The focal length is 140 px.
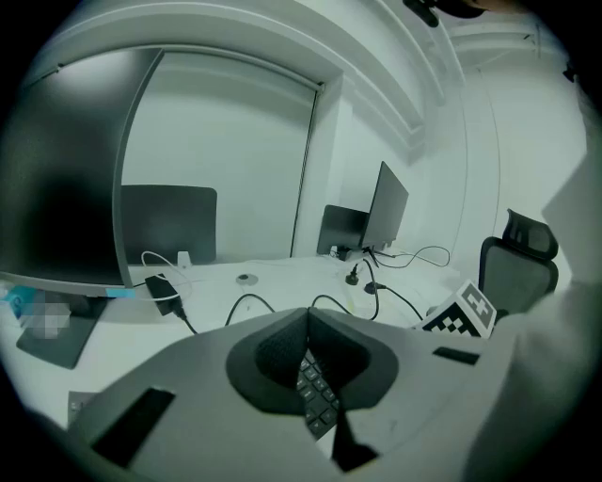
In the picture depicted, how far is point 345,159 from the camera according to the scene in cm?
64.2

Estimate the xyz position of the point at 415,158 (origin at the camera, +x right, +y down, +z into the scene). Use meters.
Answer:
(1.046, -0.763, 1.026)

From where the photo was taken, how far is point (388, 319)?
11.87 inches

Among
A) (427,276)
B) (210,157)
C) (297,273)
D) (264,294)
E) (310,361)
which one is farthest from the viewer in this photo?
(427,276)

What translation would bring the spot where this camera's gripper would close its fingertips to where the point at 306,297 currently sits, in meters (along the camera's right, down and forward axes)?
(-0.002, 0.101, 0.256)

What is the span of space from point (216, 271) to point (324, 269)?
0.38 m

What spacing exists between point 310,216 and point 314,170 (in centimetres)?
24.3

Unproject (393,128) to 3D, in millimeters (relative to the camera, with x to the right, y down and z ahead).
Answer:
(713, -885, 846)

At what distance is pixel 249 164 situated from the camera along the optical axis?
627 millimetres

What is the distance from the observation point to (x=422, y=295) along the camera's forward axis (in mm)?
428

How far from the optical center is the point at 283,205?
0.78 metres

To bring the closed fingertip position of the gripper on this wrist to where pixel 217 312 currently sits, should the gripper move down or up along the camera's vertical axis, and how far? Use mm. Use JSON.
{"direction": "down", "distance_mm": 101}

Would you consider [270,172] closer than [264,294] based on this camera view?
No

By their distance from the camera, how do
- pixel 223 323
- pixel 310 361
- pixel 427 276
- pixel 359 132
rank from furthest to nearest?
pixel 359 132, pixel 427 276, pixel 223 323, pixel 310 361

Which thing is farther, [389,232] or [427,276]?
[389,232]

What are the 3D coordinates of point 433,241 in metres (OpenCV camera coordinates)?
(1.126, 0.016, 0.989)

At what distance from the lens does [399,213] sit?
0.81 meters

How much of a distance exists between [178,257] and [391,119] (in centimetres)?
153.8

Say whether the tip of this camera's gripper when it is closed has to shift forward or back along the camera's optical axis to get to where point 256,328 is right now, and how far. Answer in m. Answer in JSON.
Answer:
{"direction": "back", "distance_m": 0.041}

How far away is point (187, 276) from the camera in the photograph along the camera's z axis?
13.29 inches

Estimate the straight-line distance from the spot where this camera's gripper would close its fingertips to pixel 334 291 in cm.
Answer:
32.9

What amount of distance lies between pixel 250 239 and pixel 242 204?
0.19 m

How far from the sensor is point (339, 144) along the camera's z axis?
59.9 centimetres

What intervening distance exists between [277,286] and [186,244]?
304 millimetres

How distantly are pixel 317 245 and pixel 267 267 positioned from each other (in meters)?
0.26

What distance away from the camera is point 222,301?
0.29 metres

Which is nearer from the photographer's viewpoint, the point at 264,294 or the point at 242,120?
the point at 264,294
